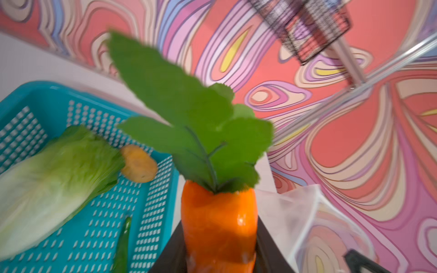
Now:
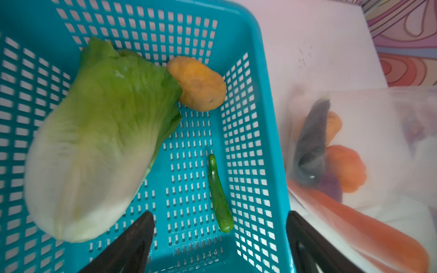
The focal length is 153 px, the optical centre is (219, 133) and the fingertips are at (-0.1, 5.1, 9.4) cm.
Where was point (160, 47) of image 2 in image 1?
[121, 137]
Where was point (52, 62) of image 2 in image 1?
[43, 127]
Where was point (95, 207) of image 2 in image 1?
[17, 231]
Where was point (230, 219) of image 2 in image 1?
out of view
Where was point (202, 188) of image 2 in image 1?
[109, 248]
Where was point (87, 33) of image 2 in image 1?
[78, 118]
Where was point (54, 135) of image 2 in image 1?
[22, 172]
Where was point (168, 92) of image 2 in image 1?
[114, 164]
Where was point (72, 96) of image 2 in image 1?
[51, 153]
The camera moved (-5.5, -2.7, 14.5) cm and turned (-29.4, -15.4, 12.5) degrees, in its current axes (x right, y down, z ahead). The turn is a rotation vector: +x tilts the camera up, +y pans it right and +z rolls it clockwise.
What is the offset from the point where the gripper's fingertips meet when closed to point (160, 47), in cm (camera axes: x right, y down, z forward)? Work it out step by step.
Match in image 1: (121, 137)
Lens distortion: small, but non-square pixels can throw off triangulation
Depth ≈ 20.6 cm
Right of the camera ≈ -8.0 cm
Down from the camera ≈ -10.9 cm
Offset = (right, down, depth) - fingertips = (-8.0, -10.9, 20.6) - (-0.1, 5.1, 9.4) = (-7.9, -16.0, 11.2) cm
Is that point where the fingertips would close? no
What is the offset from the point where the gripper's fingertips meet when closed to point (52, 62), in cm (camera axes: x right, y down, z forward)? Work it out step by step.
Match in image 1: (43, 127)
Lens distortion: small
Without the rotation = (43, 127) rotated by (29.4, 15.4, -12.5) degrees = (102, 83)
Shift in x = 102 - 52 = 50 px
Pixels from centre = 102 - 219 = -117 px
Depth = (focal length · move right - pixels from centre · move ahead) / shift = (153 · (-5.5) - (-117) · 14.5) / 50 = (-841.5 - (-1696.5)) / 50 = 855 / 50 = 17.1 cm
Right of the camera ≈ -18.8 cm
Down from the camera ≈ -7.5 cm
Offset = (right, down, depth) - fingertips = (-18.8, -7.5, 17.1) - (-0.1, 5.1, 9.4) = (-18.7, -12.6, 7.7) cm
Is that point where the fingertips would close? no
